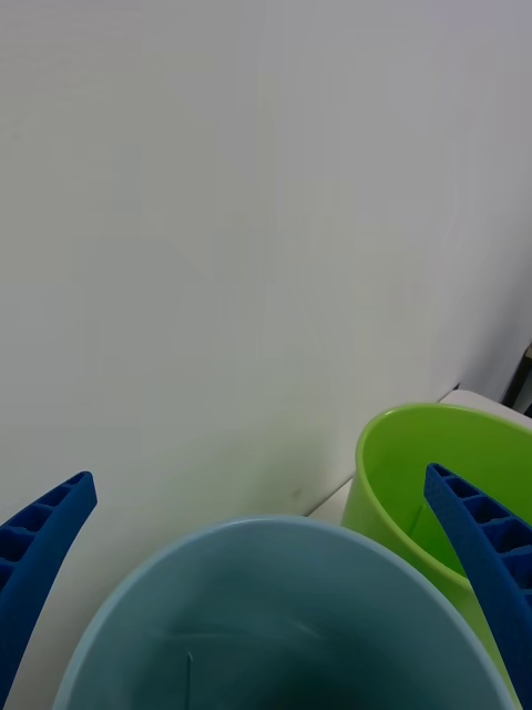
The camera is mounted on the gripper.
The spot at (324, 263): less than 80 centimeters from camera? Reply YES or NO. YES.
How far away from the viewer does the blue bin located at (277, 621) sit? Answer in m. The blue bin located at (277, 621) sits about 0.246 meters away.
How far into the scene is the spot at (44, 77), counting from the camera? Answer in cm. It's about 15.1 centimeters away.
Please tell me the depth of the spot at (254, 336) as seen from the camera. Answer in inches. Approximately 11.7 inches.
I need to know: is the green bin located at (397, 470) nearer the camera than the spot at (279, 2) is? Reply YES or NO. NO.
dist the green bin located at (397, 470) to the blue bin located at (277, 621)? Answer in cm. Just about 15.6 centimeters.
